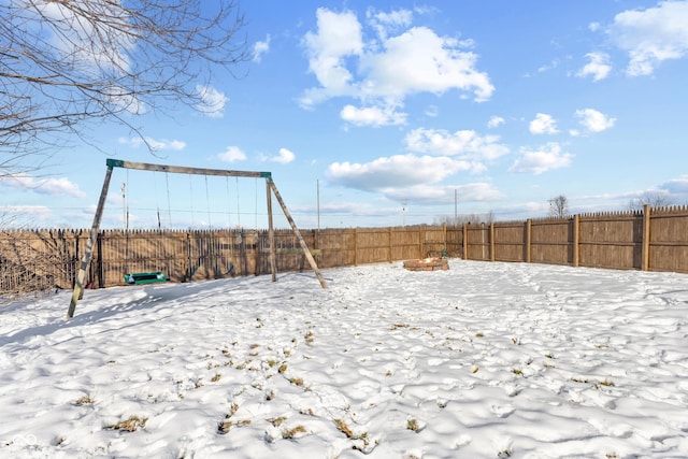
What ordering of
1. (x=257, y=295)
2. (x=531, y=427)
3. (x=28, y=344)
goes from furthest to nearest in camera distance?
(x=257, y=295), (x=28, y=344), (x=531, y=427)

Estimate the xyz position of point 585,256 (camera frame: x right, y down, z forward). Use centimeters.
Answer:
(872, 97, 1202)

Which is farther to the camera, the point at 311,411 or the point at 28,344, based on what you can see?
the point at 28,344

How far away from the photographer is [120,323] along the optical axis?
561 centimetres

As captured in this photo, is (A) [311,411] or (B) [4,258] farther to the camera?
(B) [4,258]

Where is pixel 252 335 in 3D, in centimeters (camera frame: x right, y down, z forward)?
(-134, 155, 486)

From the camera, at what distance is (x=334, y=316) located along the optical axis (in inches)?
236

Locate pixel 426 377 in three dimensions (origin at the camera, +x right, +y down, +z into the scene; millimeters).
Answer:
(804, 1450, 3254)

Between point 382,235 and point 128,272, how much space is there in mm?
10597

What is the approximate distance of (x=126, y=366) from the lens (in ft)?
12.0

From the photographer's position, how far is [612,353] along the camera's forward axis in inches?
153

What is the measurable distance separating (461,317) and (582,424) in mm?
3291

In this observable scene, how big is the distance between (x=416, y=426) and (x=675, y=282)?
936 centimetres

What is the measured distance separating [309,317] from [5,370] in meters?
3.82

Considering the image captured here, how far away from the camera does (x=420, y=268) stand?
41.7 ft

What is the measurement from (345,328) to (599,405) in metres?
3.22

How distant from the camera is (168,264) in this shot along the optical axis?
1091cm

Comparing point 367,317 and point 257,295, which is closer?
point 367,317

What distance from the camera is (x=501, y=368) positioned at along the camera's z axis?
348cm

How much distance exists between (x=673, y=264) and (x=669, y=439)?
10410 mm

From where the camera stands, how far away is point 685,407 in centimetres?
268

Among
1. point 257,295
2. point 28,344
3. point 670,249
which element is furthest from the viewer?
point 670,249

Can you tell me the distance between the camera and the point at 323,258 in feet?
48.1
